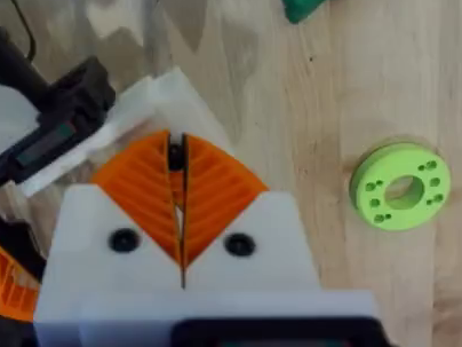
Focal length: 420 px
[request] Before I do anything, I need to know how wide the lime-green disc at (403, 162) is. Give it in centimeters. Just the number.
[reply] 9.2
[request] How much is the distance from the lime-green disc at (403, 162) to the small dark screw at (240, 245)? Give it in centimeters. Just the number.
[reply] 30.8
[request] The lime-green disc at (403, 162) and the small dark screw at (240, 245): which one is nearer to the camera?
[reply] small dark screw
